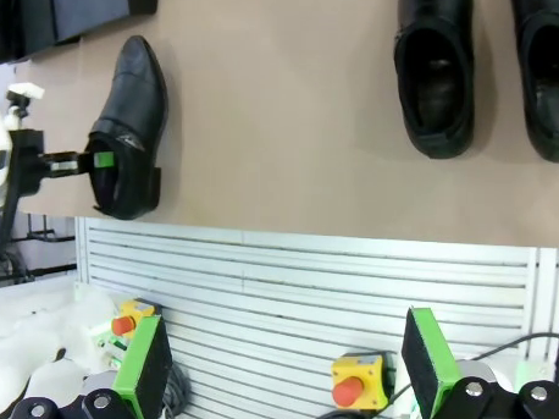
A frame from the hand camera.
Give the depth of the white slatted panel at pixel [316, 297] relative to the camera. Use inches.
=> Around 28in
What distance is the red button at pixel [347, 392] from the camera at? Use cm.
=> Around 59cm
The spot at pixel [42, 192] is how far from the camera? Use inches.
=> Around 35in
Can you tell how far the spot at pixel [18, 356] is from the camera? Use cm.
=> Around 71cm
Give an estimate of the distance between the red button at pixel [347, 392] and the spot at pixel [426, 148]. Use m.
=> Around 0.37m
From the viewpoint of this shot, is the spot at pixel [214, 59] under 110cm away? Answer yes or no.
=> Yes
